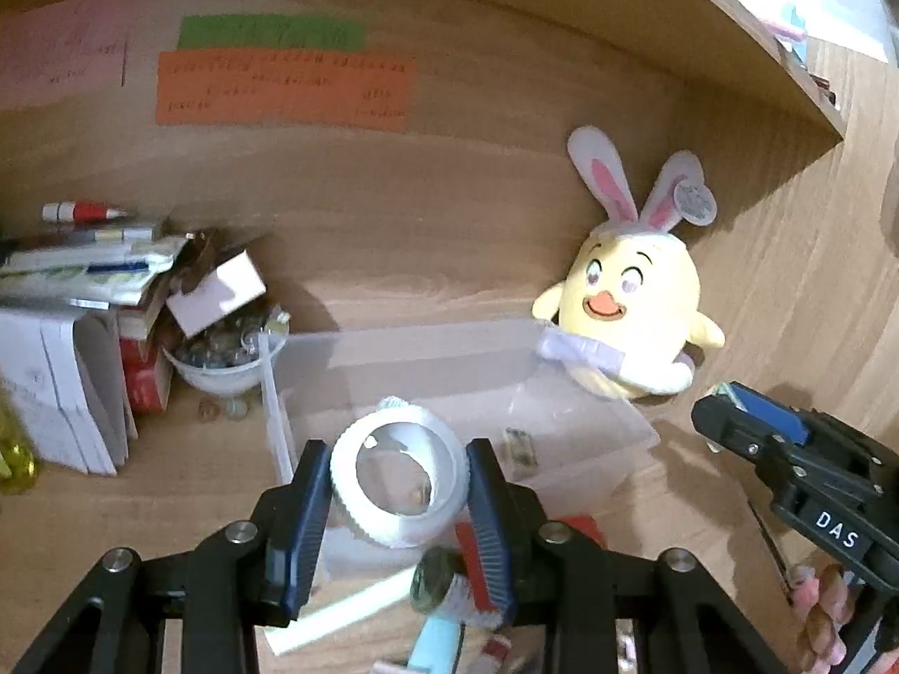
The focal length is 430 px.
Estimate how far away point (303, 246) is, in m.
0.368
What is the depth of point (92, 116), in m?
0.239
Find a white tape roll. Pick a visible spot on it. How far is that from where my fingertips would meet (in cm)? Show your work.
Where the fingertips would meet: pixel (398, 456), depth ≈ 13.1 cm
White tape roll: pixel (409, 429), depth ≈ 12.0 cm
Forward = object depth − fingertip depth = 12.0 − 13.1 = -1.1 cm
Right of the fingertips ≈ 0.3 cm
Down from the fingertips ≈ -1.1 cm
Total distance = √(forward² + right² + down²) = √((-1.1)² + 0.3² + (-1.1)²) = 1.6 cm
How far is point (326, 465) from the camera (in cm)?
10.9
